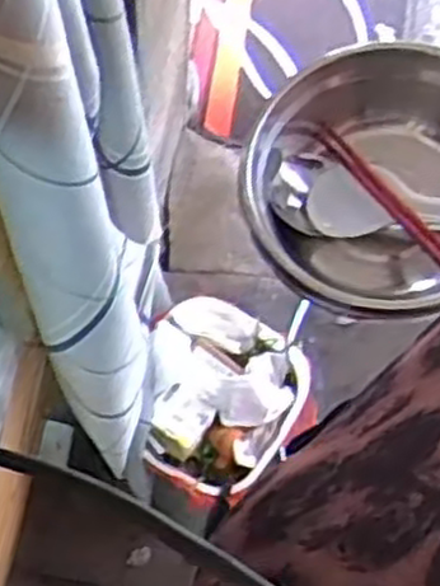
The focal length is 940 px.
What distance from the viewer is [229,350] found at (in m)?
1.337

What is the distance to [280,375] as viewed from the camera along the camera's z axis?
132.2 cm

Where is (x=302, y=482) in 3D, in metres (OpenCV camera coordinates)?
(0.029, 0.068, 0.339)

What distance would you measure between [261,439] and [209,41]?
0.836 metres

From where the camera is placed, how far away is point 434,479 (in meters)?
0.290

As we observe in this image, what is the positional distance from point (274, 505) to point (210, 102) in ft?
5.179

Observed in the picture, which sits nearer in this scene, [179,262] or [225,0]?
[179,262]

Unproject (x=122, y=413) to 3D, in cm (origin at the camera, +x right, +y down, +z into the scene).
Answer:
(-11.3, 14.1, 108.9)

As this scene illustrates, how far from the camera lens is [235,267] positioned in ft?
5.348

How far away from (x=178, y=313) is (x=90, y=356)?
0.407 metres

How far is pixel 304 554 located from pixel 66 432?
1283 mm

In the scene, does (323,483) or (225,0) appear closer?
(323,483)

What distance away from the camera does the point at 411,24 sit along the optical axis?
6.238 feet

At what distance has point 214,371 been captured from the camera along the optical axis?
1292 millimetres

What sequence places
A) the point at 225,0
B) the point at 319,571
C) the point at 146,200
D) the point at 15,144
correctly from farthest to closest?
the point at 225,0 > the point at 146,200 > the point at 15,144 > the point at 319,571

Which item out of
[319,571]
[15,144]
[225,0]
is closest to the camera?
[319,571]

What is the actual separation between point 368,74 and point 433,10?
123.7cm

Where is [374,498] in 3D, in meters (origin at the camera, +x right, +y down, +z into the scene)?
(0.049, 0.066, 0.301)

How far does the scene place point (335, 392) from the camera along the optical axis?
1.528 meters

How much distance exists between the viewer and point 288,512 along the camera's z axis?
0.324 meters

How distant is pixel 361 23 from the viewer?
1.968 metres

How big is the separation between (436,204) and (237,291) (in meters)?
0.900
